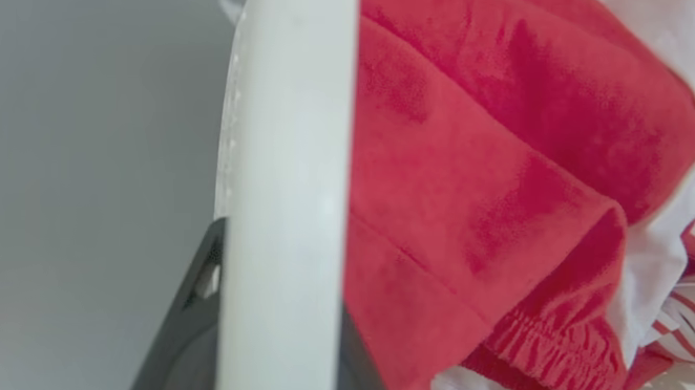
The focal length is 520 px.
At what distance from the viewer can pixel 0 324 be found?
20.7 centimetres

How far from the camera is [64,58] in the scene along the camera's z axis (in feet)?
0.704

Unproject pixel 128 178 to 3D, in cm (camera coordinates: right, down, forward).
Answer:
(-10.2, -0.8, 22.7)

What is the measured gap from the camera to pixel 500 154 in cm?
13.9

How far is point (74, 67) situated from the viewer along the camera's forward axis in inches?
8.52

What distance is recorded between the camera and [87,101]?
0.219m

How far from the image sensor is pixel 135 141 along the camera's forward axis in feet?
0.748

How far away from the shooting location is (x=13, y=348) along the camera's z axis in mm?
209

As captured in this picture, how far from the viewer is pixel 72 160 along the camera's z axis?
218mm

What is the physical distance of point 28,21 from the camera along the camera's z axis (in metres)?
0.209
